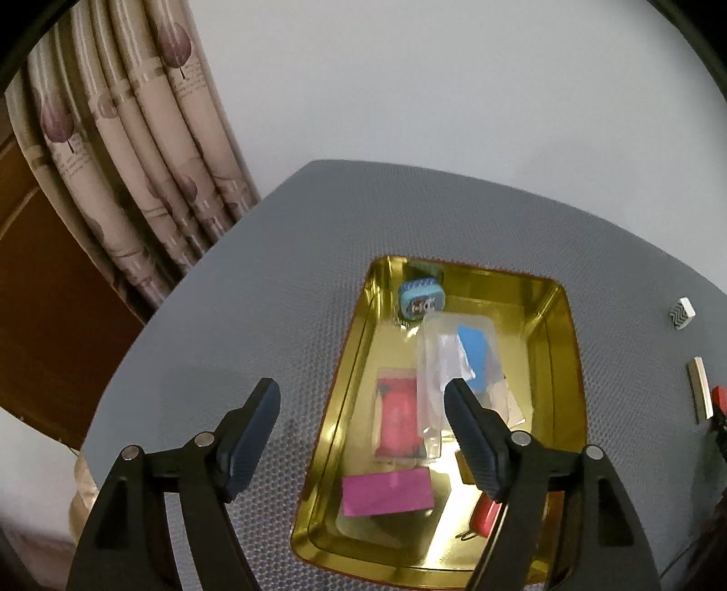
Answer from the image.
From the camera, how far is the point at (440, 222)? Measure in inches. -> Approximately 13.4 inches
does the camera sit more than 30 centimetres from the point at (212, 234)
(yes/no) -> Yes
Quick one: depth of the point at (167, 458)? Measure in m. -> Approximately 0.060 metres
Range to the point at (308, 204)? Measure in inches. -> Approximately 16.4 inches
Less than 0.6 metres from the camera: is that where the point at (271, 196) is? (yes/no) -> Yes
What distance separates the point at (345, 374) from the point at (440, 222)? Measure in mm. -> Approximately 240 millimetres
